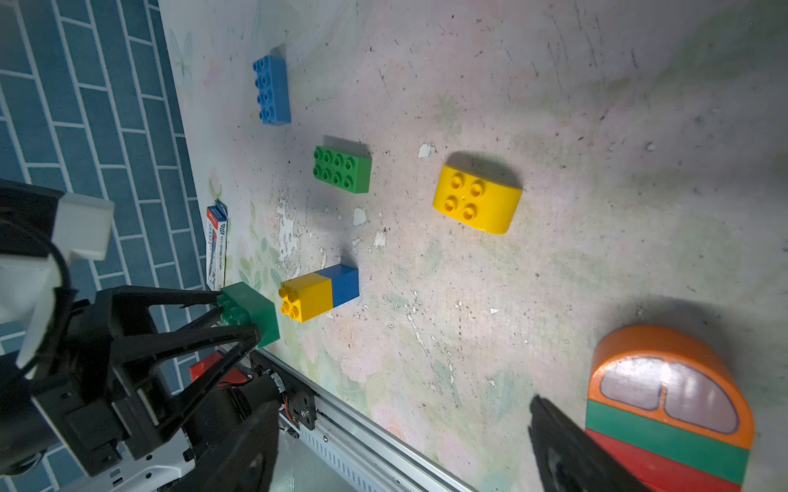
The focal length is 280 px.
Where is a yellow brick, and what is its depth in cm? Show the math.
Location: (474, 200)
Opposite edges: (437, 188), (513, 214)
Size in pixels = sqrt((513 - 437)^2 + (214 - 188)^2) = 80 px
True size ≈ 5.7 cm
Depth = focal length * true size / size in pixels = 280 * 5.7 / 80 = 19.9 cm
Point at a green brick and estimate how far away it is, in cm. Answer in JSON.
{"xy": [343, 169], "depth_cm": 27.2}
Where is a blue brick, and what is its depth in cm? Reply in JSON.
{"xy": [269, 69], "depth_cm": 31.5}
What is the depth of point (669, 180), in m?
0.149
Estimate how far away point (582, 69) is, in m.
0.163
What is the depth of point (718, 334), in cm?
14.8
